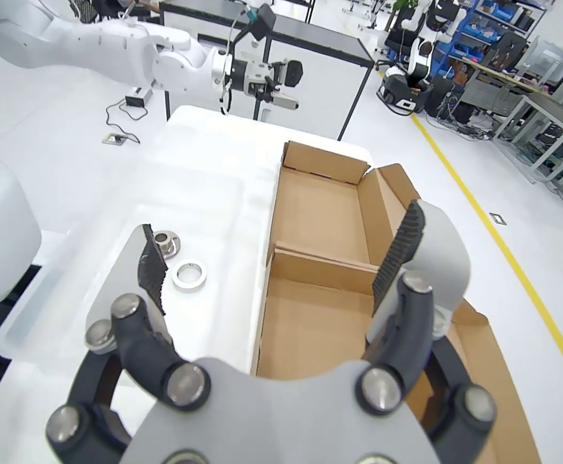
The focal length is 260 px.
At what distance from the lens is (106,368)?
0.076 meters

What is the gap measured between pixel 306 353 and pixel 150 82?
536mm

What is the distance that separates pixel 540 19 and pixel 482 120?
2.378 m

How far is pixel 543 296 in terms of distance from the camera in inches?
64.78

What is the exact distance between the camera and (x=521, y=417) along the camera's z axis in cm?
38.6

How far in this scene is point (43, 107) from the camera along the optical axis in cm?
182.4

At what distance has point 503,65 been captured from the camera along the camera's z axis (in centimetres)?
311.6

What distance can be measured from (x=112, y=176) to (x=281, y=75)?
1474mm

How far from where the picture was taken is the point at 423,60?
3.081 m

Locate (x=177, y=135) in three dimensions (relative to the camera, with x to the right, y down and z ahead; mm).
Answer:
(-261, -236, 624)

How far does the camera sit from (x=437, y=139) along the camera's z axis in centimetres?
294.9

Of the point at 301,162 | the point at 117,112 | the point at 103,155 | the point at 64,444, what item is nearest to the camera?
the point at 64,444

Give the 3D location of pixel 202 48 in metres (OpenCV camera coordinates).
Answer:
(-0.152, -0.342, 0.452)

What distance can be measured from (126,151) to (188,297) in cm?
173.4

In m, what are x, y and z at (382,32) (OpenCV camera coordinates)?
(2.024, -4.039, 4.760)

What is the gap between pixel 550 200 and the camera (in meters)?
2.622

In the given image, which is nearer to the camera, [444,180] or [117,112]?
[117,112]

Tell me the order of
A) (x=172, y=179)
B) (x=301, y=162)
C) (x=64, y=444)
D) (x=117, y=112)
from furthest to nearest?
(x=117, y=112), (x=301, y=162), (x=172, y=179), (x=64, y=444)

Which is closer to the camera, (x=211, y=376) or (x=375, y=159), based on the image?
(x=211, y=376)

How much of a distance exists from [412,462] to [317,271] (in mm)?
371

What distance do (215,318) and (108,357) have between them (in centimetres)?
31.6

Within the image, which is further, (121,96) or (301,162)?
(121,96)

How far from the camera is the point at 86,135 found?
1726mm
